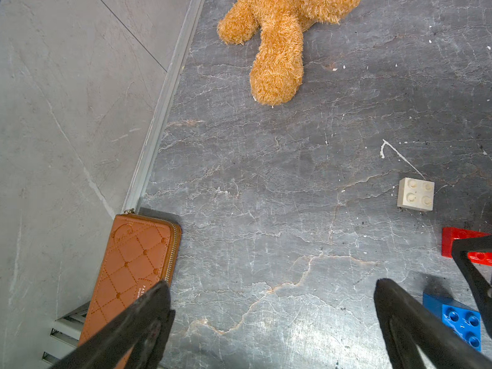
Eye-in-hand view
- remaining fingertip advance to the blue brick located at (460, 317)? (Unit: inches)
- Estimated 2.2 in.
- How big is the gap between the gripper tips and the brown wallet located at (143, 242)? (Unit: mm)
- 262 mm from the fingertips.
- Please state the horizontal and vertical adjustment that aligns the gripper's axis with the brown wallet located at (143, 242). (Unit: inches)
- Shift 7.0 in left and 4.5 in down.
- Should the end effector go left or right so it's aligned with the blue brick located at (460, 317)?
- That's right.
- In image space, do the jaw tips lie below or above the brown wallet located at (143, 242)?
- The jaw tips appear below the brown wallet located at (143, 242) in the shot.
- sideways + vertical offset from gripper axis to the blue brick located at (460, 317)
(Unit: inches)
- Shift 6.9 in right and 4.3 in down.
